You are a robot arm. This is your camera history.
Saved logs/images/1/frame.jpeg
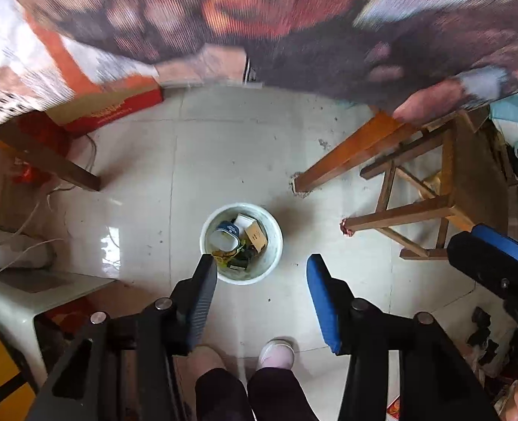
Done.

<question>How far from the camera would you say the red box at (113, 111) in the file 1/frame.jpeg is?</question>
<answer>Roughly 60 cm.</answer>
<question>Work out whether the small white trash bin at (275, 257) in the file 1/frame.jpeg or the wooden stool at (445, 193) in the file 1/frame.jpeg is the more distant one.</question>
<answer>The small white trash bin.</answer>
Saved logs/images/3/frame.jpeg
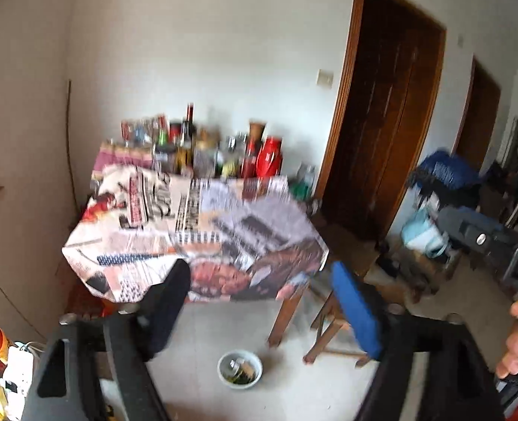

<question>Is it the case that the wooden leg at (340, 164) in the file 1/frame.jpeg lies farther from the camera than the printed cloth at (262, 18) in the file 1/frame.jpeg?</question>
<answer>Yes.</answer>
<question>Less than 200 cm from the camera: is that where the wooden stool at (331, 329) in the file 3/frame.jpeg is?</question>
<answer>Yes.</answer>
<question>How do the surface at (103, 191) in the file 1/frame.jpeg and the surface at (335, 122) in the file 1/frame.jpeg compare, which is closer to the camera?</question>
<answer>The surface at (103, 191) in the file 1/frame.jpeg.</answer>
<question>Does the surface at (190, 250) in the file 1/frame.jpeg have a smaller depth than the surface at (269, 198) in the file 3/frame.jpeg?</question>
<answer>Yes.</answer>
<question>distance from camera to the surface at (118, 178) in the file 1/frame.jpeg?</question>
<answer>Roughly 63 cm.</answer>
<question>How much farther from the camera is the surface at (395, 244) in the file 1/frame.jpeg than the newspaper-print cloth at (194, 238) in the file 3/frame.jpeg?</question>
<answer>15 cm.</answer>
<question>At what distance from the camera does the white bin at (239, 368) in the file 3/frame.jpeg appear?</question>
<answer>Roughly 86 cm.</answer>
